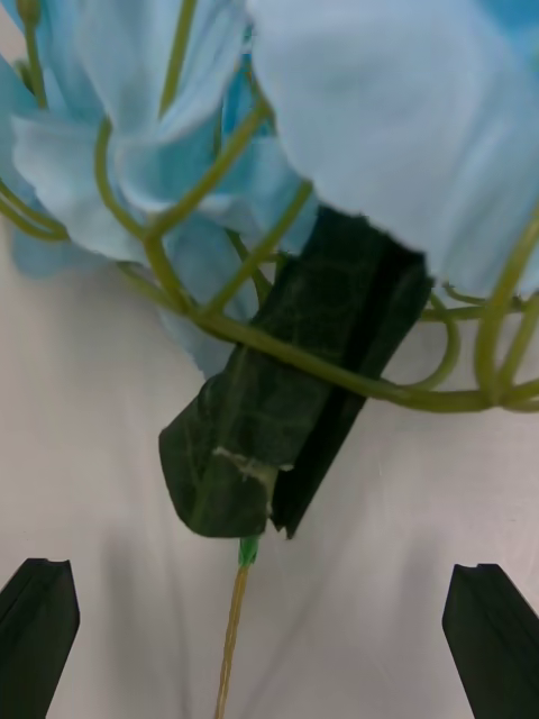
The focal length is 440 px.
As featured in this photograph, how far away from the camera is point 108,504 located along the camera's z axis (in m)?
0.14

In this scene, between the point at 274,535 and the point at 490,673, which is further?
the point at 274,535

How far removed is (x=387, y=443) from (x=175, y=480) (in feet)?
0.27

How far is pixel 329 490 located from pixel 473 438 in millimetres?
45

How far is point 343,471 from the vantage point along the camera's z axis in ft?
0.43

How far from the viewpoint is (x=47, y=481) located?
0.14m

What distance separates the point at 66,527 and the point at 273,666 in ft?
0.28

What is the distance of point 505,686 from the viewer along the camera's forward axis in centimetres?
7.9

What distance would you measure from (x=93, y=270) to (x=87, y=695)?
155 millimetres

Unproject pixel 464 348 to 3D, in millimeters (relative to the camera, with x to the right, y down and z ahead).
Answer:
(55, -3, 121)

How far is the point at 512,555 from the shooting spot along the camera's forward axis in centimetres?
13.8

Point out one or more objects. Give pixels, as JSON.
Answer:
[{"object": "dark green tape wrap", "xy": [292, 382]}]

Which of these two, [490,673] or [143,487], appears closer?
[490,673]

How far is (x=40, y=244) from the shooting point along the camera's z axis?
117mm

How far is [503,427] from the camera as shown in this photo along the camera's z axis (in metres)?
0.13

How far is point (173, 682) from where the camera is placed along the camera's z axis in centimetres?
15.7

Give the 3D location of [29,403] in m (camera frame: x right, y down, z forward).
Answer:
(-0.069, 0.013, 0.130)
